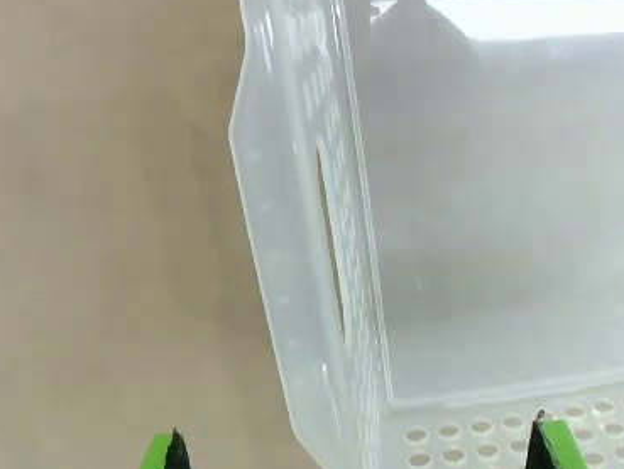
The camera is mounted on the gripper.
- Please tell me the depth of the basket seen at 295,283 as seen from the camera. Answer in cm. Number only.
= 12.2
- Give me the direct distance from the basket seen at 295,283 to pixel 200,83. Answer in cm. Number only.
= 8.5
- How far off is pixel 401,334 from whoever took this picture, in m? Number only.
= 0.210
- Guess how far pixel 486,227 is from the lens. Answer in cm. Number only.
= 19.3
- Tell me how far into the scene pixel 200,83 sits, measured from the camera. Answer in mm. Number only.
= 179
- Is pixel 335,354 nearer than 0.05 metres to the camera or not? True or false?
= false
